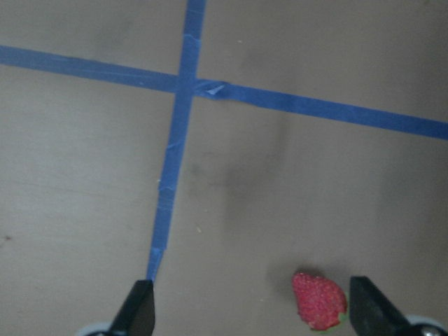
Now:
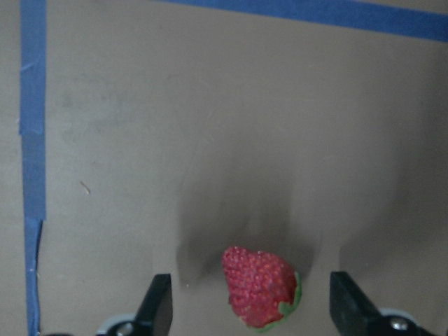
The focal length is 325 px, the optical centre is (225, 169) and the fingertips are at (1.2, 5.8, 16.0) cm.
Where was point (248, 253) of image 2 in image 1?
[313, 278]
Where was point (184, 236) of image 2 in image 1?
[264, 264]
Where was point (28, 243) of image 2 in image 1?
[150, 266]
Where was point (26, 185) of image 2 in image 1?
[156, 224]
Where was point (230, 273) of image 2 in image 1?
[300, 292]
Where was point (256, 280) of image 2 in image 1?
[321, 297]
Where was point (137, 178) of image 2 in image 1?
[236, 223]
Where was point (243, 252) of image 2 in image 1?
[308, 277]
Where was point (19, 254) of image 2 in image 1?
[142, 274]
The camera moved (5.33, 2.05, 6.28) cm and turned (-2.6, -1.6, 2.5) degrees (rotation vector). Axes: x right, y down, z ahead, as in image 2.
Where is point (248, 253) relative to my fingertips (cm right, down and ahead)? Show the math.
Match in image 1: (313, 278)
Lens distortion: small
Without the rotation = (313, 278) rotated by (2.6, 1.6, -2.5) degrees = (326, 259)
Parallax in x = 326 - 248 = 78 px
Pixels from centre = 326 - 225 = 101 px
Depth = (focal length * move right - pixels from centre * move ahead) / parallax = (325 * 5.33 - 101 * 6.28) / 78 = (1732.25 - 634.28) / 78 = 1097.97 / 78 = 14.1 cm
Right of the camera = (x - centre x) * depth / focal length = (248 - 225) * 14.1 / 325 = 1.0 cm
Down from the camera = (y - centre y) * depth / focal length = (253 - 169) * 14.1 / 325 = 3.6 cm
Offset = (right, down, depth) - fingertips = (1.0, 3.6, 14.1) - (1.2, 5.8, 16.0) = (-0.2, -2.2, -1.9) cm
Is that point where the fingertips would close? no
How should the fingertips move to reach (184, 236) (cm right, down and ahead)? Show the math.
Match in image 1: (264, 264)
Lens distortion: small
Without the rotation = (264, 264) rotated by (2.6, 1.6, -2.5) degrees = (276, 247)
Parallax in x = 276 - 184 = 92 px
Pixels from centre = 276 - 225 = 51 px
Depth = (focal length * move right - pixels from centre * move ahead) / parallax = (325 * 5.33 - 51 * 6.28) / 92 = (1732.25 - 320.28) / 92 = 1411.97 / 92 = 15.3 cm
Right of the camera = (x - centre x) * depth / focal length = (184 - 225) * 15.3 / 325 = -1.9 cm
Down from the camera = (y - centre y) * depth / focal length = (236 - 169) * 15.3 / 325 = 3.2 cm
Offset = (right, down, depth) - fingertips = (-1.9, 3.2, 15.3) - (1.2, 5.8, 16.0) = (-3.1, -2.6, -0.7) cm
Is that point where the fingertips would close? no
